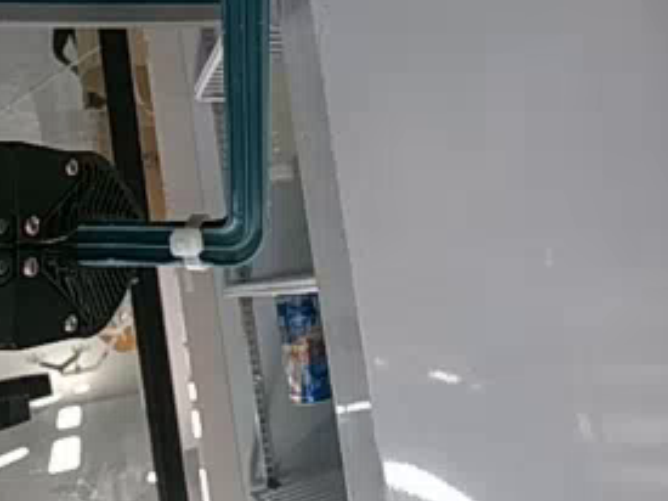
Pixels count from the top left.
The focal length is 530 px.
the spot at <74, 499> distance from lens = 0.674 metres
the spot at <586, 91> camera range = 0.345 metres
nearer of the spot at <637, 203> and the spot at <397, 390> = the spot at <397, 390>
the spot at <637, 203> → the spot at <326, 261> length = 0.221 metres
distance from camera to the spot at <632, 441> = 0.335 metres
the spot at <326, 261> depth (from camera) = 0.281 metres
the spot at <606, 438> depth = 0.326 metres
